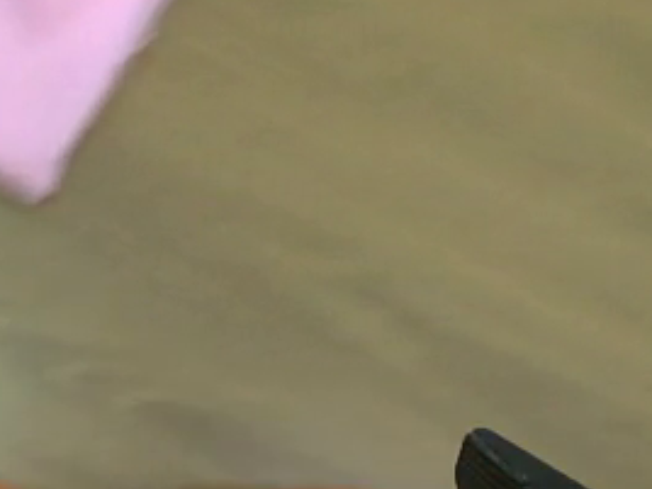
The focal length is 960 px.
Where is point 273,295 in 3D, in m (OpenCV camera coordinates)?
(-0.020, 0.019, 0.351)

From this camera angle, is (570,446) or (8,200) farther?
(570,446)

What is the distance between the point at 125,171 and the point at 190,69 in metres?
0.048

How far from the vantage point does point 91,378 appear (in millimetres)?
318

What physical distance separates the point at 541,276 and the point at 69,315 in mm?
192

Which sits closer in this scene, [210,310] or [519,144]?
[210,310]

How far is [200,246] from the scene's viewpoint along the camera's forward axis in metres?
0.345

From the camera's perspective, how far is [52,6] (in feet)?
1.045

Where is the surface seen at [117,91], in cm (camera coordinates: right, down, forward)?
(-7.6, -5.5, 34.5)

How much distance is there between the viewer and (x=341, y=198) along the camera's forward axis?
37.1cm

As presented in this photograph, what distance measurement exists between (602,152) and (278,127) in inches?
5.77

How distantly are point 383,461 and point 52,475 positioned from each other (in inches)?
4.79

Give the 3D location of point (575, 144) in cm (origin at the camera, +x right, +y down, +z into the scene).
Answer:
(10.4, -4.1, 42.0)

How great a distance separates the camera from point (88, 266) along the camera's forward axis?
327 mm

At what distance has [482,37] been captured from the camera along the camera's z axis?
41.5 centimetres

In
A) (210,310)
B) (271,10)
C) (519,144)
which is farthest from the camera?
(519,144)

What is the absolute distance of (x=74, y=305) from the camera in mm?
322

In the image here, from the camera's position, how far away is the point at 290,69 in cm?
37.6

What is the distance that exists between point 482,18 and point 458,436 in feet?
0.576

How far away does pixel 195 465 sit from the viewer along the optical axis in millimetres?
325

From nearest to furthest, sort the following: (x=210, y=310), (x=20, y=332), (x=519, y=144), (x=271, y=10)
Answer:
(x=20, y=332), (x=210, y=310), (x=271, y=10), (x=519, y=144)

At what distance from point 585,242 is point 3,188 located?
0.236 meters

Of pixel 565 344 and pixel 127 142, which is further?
pixel 565 344
